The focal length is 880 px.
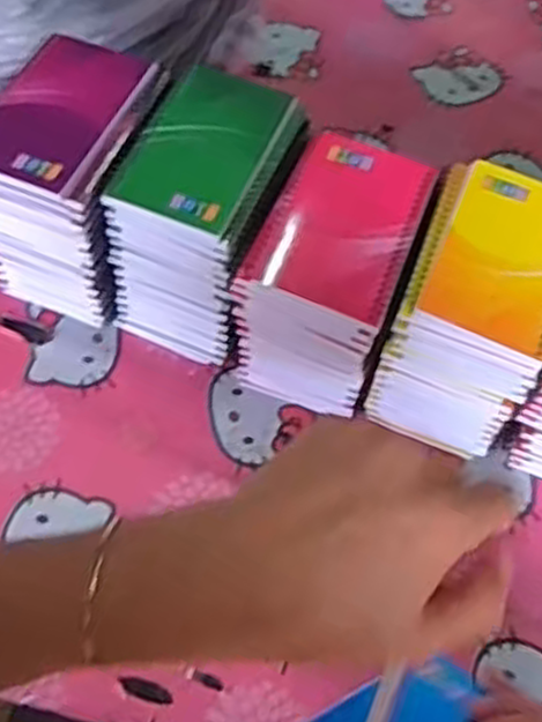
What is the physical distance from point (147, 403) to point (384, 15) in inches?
19.73

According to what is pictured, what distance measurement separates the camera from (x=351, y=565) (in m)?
0.32

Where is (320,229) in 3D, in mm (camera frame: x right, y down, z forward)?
(31, -83, 548)

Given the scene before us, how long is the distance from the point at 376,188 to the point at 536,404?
0.17 m

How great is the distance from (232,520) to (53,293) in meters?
0.41

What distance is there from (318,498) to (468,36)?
0.70m

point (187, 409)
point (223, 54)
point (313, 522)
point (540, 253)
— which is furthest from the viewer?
point (223, 54)

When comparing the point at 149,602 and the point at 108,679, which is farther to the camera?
the point at 108,679

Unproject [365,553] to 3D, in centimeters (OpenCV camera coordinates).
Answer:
(3.3, 6.6, 31.7)

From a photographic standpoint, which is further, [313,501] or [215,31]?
[215,31]

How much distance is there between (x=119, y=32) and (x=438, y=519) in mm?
577

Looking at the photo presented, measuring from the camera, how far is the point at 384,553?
0.32 meters

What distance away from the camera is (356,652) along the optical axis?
32.5 cm

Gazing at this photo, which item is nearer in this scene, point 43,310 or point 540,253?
point 540,253

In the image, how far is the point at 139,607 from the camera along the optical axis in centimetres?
32.8

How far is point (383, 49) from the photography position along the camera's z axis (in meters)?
0.87

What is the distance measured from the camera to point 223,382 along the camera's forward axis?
67.2 cm

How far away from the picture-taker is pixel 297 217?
1.801 ft

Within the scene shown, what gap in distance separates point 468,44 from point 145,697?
0.67m

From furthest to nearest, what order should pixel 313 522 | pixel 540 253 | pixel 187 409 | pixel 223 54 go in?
pixel 223 54 > pixel 187 409 > pixel 540 253 > pixel 313 522

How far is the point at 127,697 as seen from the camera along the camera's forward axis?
1.861 feet

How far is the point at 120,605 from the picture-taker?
328 mm

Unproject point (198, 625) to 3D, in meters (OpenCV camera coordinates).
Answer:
(-0.025, 0.092, 0.327)
